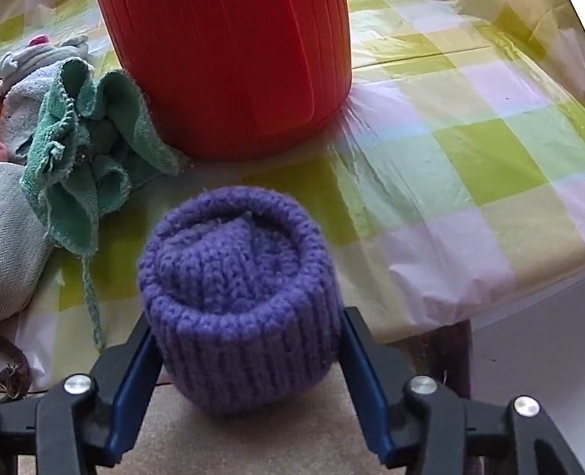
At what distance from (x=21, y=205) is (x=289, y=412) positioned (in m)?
0.18

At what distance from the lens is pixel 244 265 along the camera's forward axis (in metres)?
0.09

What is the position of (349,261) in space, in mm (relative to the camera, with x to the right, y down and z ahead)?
(26, 11, 166)

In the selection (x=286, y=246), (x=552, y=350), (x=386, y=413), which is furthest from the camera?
(x=552, y=350)

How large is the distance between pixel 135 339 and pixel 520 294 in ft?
0.55

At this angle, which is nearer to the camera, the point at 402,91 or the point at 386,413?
the point at 386,413

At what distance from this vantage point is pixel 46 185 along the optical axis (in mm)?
128

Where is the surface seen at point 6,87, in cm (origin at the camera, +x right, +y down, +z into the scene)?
(-23.3, -12.3, 21.7)

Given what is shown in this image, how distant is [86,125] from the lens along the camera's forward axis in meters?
0.17

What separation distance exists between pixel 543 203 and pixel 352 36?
194mm

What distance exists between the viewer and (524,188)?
175mm

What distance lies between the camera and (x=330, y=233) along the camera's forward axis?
0.574 feet

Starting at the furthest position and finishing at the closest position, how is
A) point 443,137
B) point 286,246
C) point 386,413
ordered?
point 443,137
point 286,246
point 386,413

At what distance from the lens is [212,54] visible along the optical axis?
137mm

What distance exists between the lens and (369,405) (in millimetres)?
81

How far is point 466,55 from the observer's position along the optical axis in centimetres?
23.9

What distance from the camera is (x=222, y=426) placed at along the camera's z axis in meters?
0.11

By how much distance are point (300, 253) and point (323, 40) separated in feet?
0.36

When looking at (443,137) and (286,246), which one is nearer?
(286,246)

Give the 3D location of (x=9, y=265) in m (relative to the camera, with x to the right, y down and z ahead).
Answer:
(-0.148, 0.017, 0.153)

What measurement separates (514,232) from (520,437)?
12.9cm

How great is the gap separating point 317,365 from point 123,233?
0.451 ft

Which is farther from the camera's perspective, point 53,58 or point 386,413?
point 53,58
